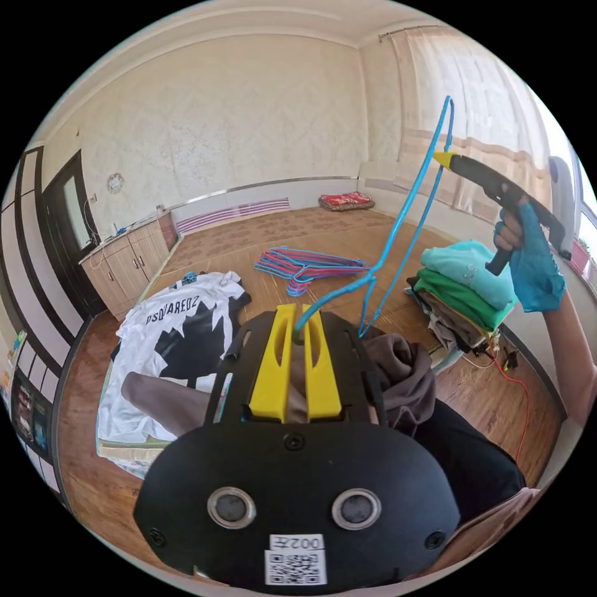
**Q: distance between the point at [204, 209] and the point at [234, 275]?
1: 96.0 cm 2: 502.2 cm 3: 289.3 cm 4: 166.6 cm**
4: 166.6 cm

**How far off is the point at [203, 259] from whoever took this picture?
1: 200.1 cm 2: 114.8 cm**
2: 114.8 cm

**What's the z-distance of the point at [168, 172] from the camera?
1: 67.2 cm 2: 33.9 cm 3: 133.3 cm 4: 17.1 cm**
3: 133.3 cm

